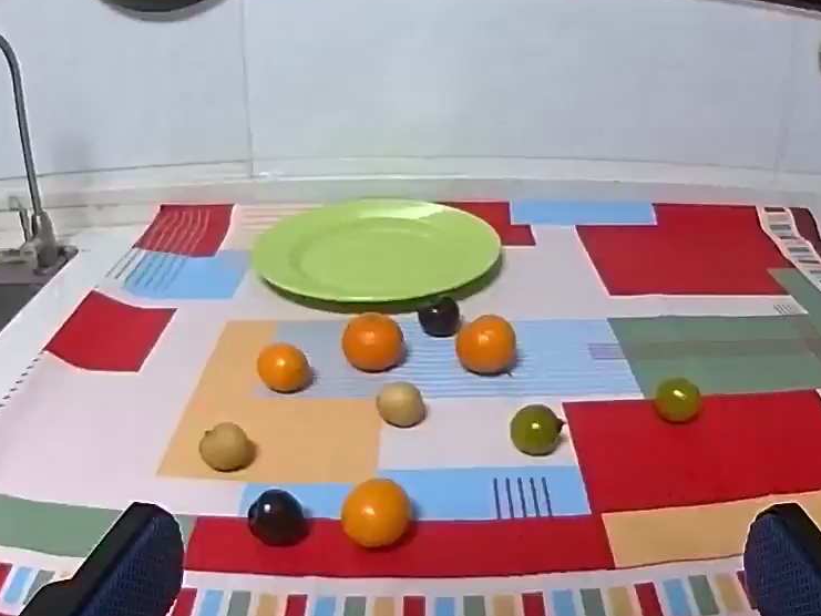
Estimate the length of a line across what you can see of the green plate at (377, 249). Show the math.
Physical span: about 21.7 cm
Edges: (253, 252), (500, 252)
Span in pixels = 500 - 253 = 247 px
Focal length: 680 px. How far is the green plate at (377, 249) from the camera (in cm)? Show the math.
Distance = focal length * physical span / span in pixels = 680 * 21.7 / 247 = 59.7 cm
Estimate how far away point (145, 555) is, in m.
0.092
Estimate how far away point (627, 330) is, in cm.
50.8
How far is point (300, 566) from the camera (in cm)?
30.0
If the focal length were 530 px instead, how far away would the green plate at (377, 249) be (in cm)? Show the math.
Distance = focal length * physical span / span in pixels = 530 * 21.7 / 247 = 46.6 cm
